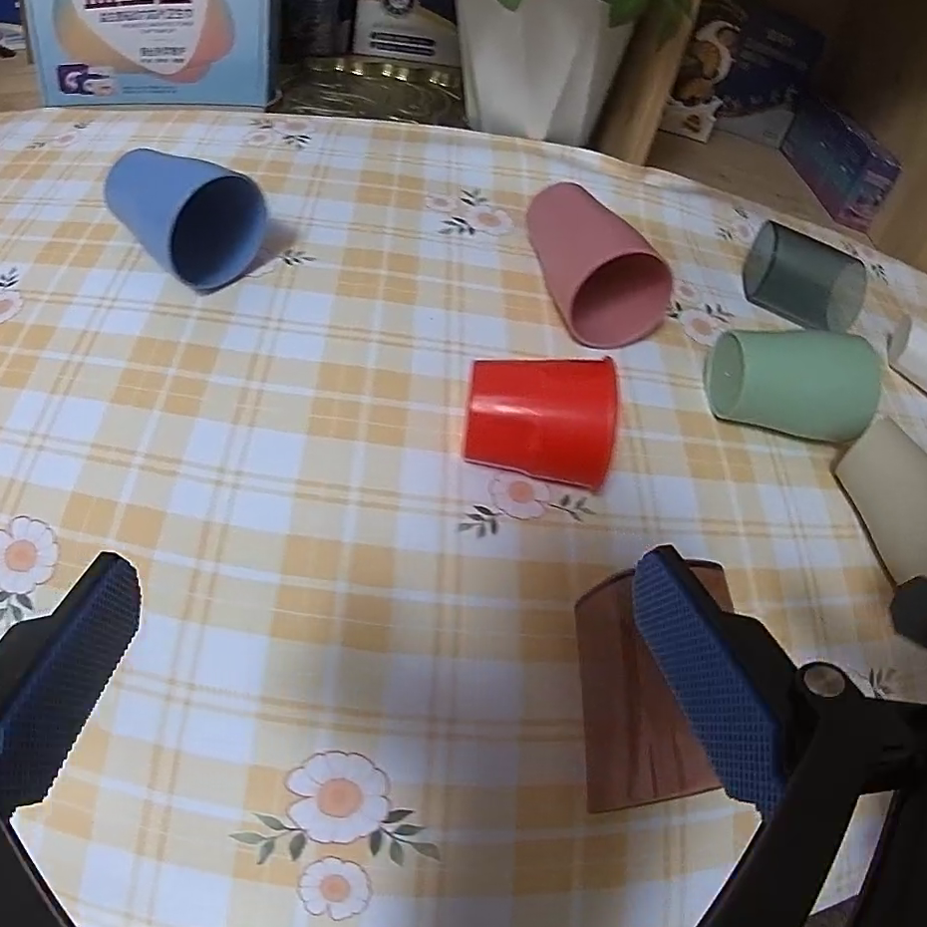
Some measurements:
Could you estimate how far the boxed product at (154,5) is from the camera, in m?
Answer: 0.486 m
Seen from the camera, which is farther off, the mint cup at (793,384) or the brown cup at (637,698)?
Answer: the mint cup
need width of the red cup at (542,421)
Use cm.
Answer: 6.6 cm
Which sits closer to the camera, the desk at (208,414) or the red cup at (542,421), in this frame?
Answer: the red cup
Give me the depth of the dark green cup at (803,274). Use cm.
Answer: 37.0 cm
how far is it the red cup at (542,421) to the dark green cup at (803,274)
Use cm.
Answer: 28.4 cm
